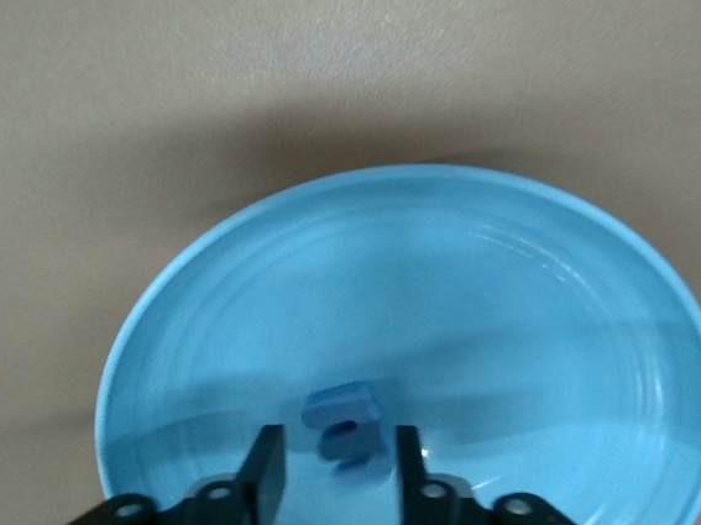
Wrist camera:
Question: Less than 27 centimeters between the lens and the spot at [466, 397]?
Answer: yes

Question: More than 30 centimeters between the camera and the blue plate at [526, 292]?
Answer: no

Question: From the camera, how far is the spot at [610, 16]?
Answer: about 13.0 centimeters

Question: From the camera, how far is the spot at [280, 1]?
Answer: about 13.0 centimeters

